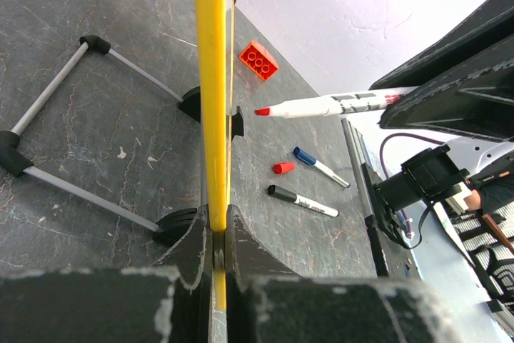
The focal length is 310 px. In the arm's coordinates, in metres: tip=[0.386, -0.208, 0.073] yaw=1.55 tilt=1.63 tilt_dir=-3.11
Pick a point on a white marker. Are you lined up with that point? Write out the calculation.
White marker: pixel (370, 100)
Where the gripper would land if lowered vertically: (151, 265)
Offset right in the picture ≈ 0.034 m
Offset up in the picture ≈ 0.038 m
Picture right, in the arm's axes = (cos(yaw), sin(yaw)) = (cos(1.55), sin(1.55)) = (0.021, 1.000)
Picture up, in the arm's axes = (-sin(yaw), cos(yaw)) = (-1.000, 0.021)
Move = offset right * picture right + offset up * picture up = 0.034 * (0.021, 1.000) + 0.038 * (-1.000, 0.021) = (-0.037, 0.035) m
New position = tip + move = (0.386, -0.208) + (-0.037, 0.035) = (0.349, -0.173) m
Distance to move = sqrt((-0.037)^2 + 0.035^2) = 0.051 m
Lined up (within 0.02 m)? 0.051 >= 0.02, so no
